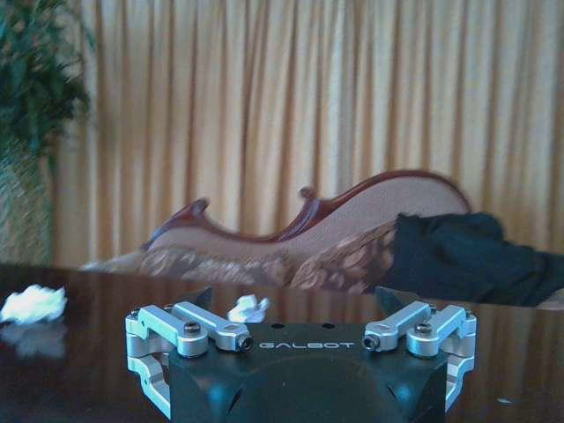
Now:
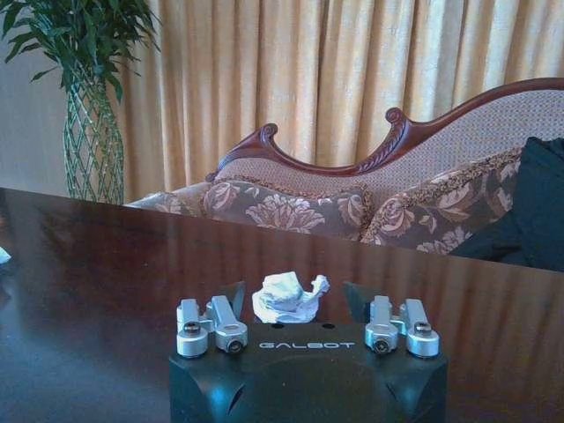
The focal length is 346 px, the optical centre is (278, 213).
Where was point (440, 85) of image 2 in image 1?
[340, 168]
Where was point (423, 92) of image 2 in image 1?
[328, 173]
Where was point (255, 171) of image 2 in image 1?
[189, 240]
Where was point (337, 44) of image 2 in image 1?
[258, 133]
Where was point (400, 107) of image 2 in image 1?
[311, 185]
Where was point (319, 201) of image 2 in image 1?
[248, 265]
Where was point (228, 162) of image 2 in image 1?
[163, 232]
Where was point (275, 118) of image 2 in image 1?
[205, 193]
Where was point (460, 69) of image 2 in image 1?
[354, 157]
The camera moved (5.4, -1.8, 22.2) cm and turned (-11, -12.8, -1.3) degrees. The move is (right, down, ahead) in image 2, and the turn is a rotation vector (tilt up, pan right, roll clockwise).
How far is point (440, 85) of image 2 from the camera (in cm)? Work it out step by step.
In image 1: (340, 168)
Lens distortion: small
Corrected for the turn = (340, 168) rotated by (11, 12.8, 1.3) degrees = (432, 94)
Disparity in y = 94 − 85 = 9 px, too small to triangulate
Depth by eye ≈ 173.3 cm
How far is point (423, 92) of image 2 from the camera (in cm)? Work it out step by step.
In image 1: (328, 173)
Lens distortion: small
Corrected for the turn = (328, 173) rotated by (11, 12.8, 1.3) degrees = (417, 100)
Disparity in y = 100 − 92 = 8 px, too small to triangulate
Depth by eye ≈ 176.8 cm
